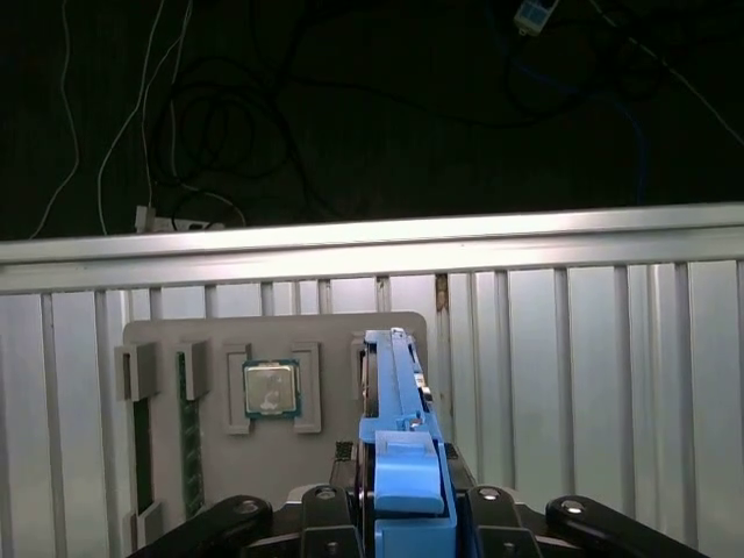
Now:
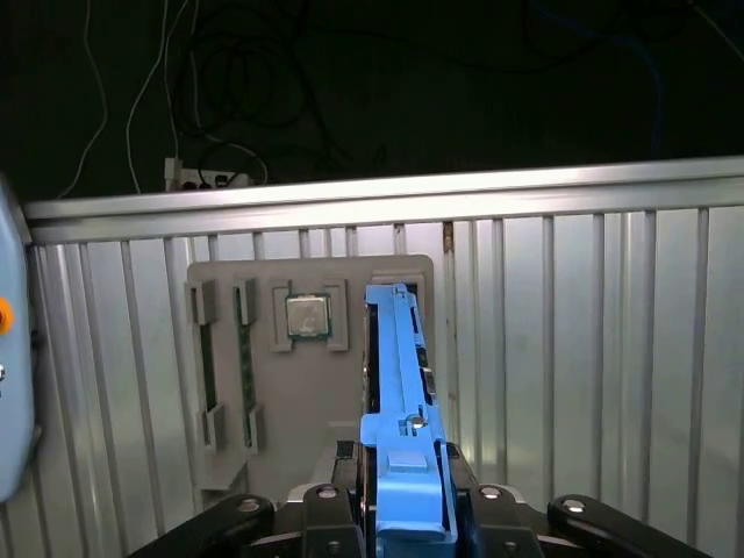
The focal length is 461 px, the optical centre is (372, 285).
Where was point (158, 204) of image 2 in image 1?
[92, 249]
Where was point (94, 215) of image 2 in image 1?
[12, 262]
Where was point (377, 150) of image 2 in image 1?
[359, 201]
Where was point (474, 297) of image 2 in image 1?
[475, 365]
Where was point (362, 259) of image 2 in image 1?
[338, 318]
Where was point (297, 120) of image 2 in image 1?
[277, 170]
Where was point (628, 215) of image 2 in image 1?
[655, 267]
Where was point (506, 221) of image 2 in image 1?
[511, 274]
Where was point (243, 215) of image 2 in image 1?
[195, 264]
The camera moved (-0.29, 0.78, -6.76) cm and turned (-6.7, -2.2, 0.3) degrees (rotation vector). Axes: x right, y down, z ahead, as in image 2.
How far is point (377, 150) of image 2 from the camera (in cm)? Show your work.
Match in image 1: (359, 201)
Lens distortion: small
With the camera's turn undone = (359, 201) rotated by (6.7, 2.2, -0.3) degrees = (376, 144)
Disparity in y = 144 - 150 = -6 px, too small to triangulate
Depth ≈ 118.1 cm
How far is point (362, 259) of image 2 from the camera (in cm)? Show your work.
Match in image 1: (338, 318)
Lens distortion: small
With the camera's turn undone = (338, 318) rotated by (6.7, 2.2, -0.3) degrees = (356, 264)
Disparity in x = 356 - 362 = -6 px, too small to triangulate
Depth ≈ 38.0 cm
